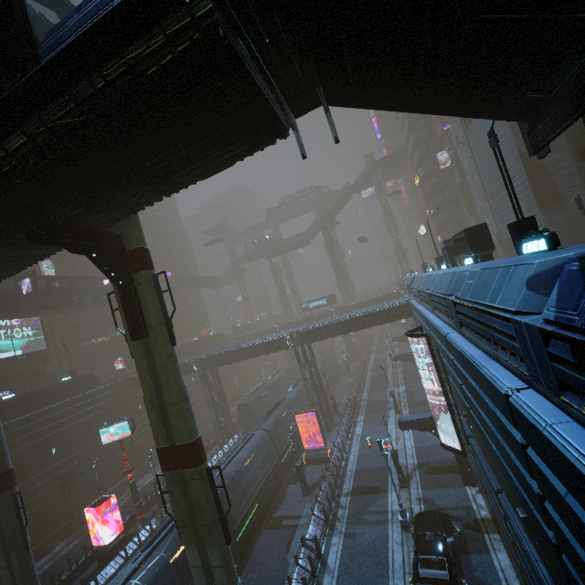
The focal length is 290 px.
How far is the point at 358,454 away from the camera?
26.8m

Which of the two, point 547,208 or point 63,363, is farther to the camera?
point 63,363

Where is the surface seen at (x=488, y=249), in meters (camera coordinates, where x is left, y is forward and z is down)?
(-10.21, 15.23, -2.21)

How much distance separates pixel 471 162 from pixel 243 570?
4655 cm

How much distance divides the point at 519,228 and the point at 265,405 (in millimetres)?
41248

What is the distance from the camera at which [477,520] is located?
16609mm

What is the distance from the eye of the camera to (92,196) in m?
10.0

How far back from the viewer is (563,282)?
4062 millimetres

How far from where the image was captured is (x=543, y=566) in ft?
25.9

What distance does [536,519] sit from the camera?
6.11 m

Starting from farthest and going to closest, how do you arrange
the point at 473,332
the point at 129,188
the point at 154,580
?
1. the point at 154,580
2. the point at 129,188
3. the point at 473,332

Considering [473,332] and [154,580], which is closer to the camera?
[473,332]

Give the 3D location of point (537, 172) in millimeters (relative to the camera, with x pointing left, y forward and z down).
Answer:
(-19285, 22984, -9445)

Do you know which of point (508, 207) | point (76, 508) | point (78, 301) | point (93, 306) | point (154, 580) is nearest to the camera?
point (154, 580)

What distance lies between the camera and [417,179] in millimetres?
56188

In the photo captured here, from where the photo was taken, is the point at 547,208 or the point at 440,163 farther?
the point at 440,163

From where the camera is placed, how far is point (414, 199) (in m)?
79.6

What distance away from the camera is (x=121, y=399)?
40156mm

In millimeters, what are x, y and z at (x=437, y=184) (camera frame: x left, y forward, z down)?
(-23945, 48344, -17902)

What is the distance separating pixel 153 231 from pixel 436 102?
249ft

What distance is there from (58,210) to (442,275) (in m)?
15.5

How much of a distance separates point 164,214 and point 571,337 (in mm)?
86539

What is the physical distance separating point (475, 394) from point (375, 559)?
1401 cm
